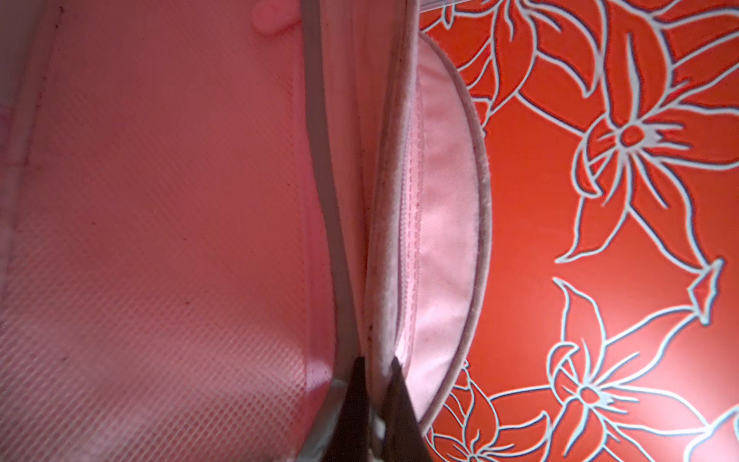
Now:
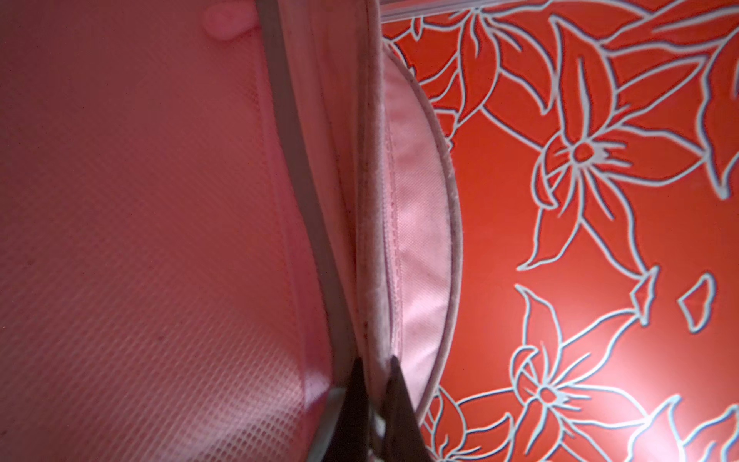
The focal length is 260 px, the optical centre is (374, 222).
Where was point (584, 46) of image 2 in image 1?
[634, 19]
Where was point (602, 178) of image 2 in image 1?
[654, 162]
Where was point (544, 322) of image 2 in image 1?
[585, 318]
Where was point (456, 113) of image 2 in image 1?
[489, 101]
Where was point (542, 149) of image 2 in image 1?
[583, 134]
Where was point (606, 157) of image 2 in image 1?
[659, 140]
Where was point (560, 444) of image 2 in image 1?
[603, 448]
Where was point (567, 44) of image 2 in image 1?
[613, 19]
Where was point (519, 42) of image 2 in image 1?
[558, 22]
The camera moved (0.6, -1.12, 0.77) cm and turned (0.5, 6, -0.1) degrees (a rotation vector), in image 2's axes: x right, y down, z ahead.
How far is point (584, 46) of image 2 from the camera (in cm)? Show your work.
In image 1: (634, 19)
Lens distortion: small, but non-square pixels can throw off triangulation
Estimated depth ~ 38.6 cm
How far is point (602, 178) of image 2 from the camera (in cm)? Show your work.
In image 1: (654, 162)
Lens distortion: small
Without the rotation = (654, 162) rotated by (-0.5, -6, 0.1) degrees = (601, 170)
Parallax in y = 170 - 178 = -8 px, too small to triangulate
Estimated depth ~ 40.1 cm
